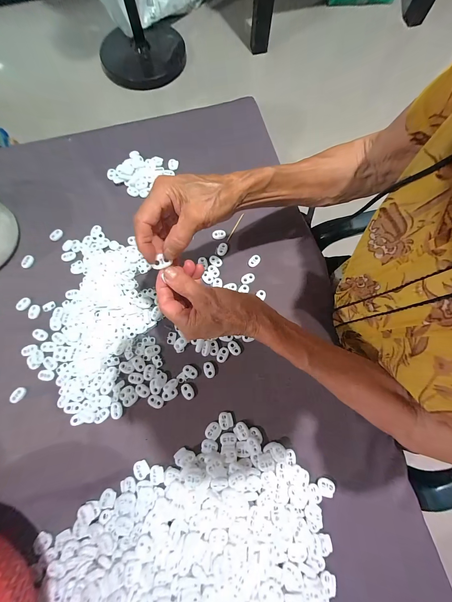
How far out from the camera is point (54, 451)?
0.317 metres

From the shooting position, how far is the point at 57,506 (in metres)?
0.301

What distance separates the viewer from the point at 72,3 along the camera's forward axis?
1.168m

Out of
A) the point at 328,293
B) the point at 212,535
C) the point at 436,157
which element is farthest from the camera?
the point at 328,293

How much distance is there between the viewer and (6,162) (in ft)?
1.377

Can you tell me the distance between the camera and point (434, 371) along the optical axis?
0.665 feet

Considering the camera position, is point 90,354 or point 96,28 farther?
point 96,28

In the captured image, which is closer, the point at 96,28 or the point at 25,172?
the point at 25,172

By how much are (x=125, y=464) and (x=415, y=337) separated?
0.378 m

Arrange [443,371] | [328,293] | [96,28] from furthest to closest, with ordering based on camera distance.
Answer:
[96,28] → [328,293] → [443,371]

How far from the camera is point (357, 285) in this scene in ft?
1.044

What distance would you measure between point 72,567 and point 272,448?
27.0cm

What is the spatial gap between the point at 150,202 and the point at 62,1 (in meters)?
1.799

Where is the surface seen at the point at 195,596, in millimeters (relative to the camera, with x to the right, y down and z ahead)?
(-33, 322, 256)

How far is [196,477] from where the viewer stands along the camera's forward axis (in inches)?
11.62

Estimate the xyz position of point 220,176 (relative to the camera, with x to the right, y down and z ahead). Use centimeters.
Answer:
(-0.5, -12.4, 23.4)

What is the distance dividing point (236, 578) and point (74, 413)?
0.276 metres

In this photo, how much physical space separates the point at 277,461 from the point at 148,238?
317 millimetres

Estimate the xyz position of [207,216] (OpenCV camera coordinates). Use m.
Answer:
(-0.017, -0.080, 0.220)

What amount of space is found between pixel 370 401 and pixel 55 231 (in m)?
0.508

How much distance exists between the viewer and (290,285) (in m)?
0.378

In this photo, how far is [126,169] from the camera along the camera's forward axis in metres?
0.419

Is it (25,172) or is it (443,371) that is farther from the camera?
(25,172)
